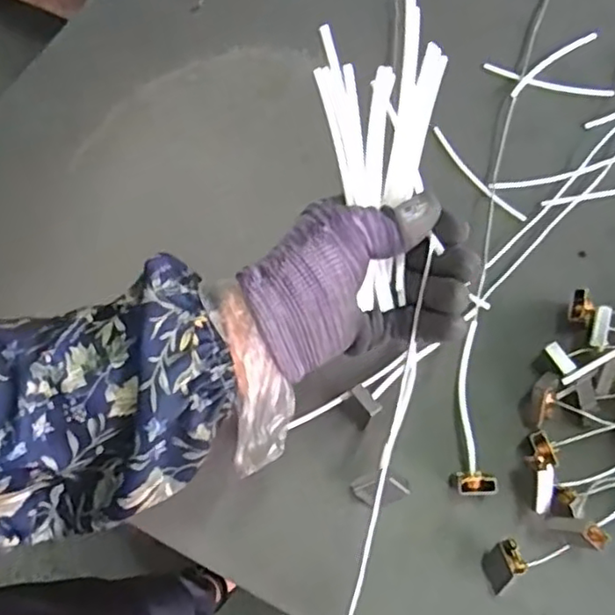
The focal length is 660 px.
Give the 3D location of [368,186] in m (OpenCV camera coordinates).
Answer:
(0.035, -0.069, 0.375)

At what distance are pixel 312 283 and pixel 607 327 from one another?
292mm

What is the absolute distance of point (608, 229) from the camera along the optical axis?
0.584 meters

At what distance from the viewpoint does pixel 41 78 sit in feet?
2.284

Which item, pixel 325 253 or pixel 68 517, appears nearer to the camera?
pixel 325 253

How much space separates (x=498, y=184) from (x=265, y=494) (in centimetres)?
34.7

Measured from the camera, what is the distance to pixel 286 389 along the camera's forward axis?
0.338 metres

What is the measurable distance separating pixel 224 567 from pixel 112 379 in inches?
9.83

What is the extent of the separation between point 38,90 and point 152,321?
19.49 inches

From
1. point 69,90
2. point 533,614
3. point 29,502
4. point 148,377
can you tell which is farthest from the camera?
point 69,90

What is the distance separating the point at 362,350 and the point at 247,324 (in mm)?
80

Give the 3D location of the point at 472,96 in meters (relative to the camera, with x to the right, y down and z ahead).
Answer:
(0.163, -0.209, 0.654)

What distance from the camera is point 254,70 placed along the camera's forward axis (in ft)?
2.263

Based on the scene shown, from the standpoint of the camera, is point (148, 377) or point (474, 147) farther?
point (474, 147)

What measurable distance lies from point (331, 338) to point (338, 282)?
0.099ft

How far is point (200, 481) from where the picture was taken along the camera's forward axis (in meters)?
0.512

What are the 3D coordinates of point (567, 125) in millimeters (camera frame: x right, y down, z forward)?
(250, -175, 631)

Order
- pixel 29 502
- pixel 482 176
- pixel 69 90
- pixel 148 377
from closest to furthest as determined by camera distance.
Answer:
pixel 148 377 → pixel 29 502 → pixel 482 176 → pixel 69 90

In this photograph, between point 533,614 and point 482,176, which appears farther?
point 482,176

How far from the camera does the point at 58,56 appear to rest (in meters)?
0.701

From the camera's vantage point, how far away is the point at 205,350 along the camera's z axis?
0.313 metres

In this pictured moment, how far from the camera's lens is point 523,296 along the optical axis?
558 millimetres

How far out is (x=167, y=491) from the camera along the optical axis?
1.146ft
